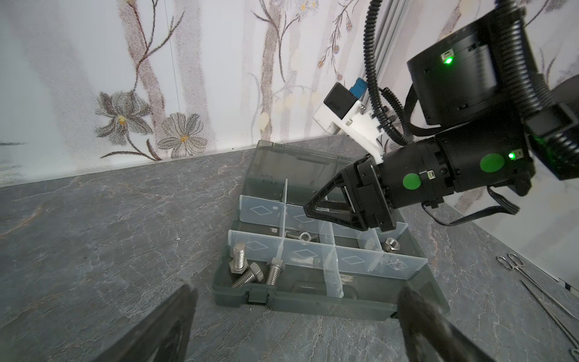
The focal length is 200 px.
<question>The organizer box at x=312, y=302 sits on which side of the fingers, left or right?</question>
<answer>right</answer>
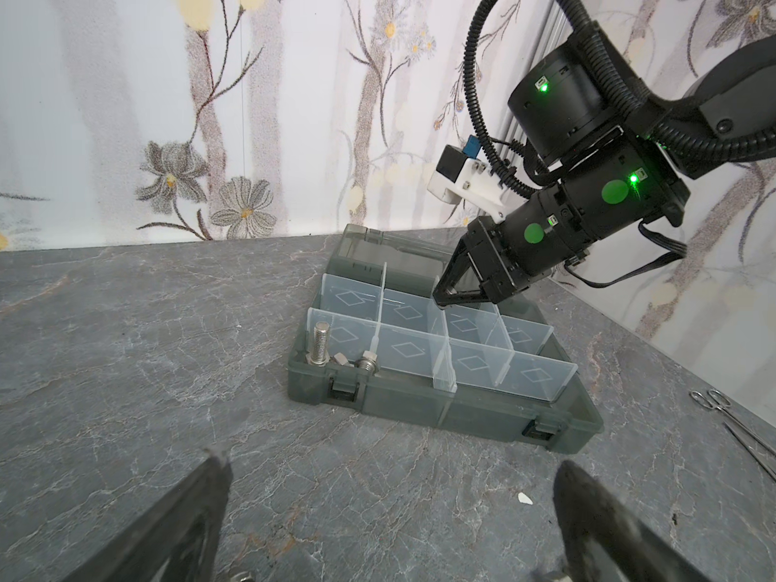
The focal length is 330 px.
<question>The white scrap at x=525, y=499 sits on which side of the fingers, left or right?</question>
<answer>right</answer>
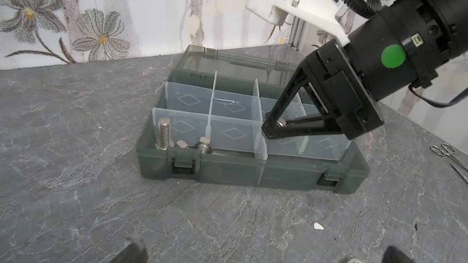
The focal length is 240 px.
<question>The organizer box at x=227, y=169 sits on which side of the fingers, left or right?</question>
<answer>left</answer>
